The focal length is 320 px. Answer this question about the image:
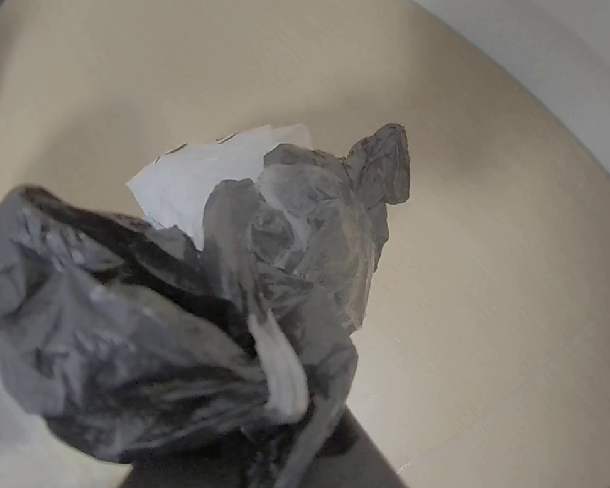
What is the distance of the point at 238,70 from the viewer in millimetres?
257

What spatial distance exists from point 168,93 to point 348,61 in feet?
0.575

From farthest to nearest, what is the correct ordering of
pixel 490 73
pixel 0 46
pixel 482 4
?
pixel 0 46
pixel 490 73
pixel 482 4

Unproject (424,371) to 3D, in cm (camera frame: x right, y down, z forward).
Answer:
(8.4, 9.1, 22.5)

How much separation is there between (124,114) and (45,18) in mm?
328

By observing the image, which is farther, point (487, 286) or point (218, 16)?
point (218, 16)

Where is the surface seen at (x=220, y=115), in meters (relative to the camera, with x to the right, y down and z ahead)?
(-0.073, -0.111, 0.260)

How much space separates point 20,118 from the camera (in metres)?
0.331

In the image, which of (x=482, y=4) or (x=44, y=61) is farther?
(x=44, y=61)

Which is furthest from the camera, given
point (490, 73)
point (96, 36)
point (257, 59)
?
point (96, 36)

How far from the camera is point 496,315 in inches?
8.48

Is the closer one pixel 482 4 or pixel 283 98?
pixel 482 4

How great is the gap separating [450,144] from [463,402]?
182 millimetres

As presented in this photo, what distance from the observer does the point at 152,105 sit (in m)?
0.276

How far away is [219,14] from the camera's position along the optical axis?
0.859 feet

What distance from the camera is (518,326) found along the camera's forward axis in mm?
212

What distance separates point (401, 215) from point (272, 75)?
0.156m

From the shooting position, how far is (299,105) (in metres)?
0.244

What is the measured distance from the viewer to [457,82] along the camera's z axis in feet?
0.716

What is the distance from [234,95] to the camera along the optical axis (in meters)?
0.257

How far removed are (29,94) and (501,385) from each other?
626mm

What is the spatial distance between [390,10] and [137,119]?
10.37 inches

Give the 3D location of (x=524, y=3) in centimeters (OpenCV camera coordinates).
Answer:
(12.8, -12.0, 13.0)
